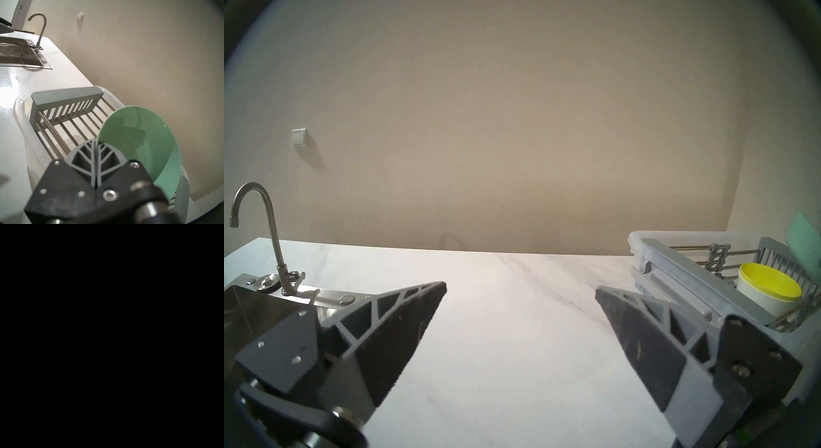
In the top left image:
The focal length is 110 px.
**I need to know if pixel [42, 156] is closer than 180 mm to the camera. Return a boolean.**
true

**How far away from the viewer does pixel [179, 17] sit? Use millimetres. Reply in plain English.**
Around 661 mm.

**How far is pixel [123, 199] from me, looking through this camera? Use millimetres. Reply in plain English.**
Somewhere near 49 mm.

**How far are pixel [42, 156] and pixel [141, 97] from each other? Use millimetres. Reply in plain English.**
My estimate is 932 mm.

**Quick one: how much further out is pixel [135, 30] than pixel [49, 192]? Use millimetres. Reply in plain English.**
807 mm farther.

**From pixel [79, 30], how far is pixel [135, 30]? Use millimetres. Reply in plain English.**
That's roughly 695 mm.

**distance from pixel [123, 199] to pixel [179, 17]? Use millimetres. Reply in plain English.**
Looks like 1075 mm.

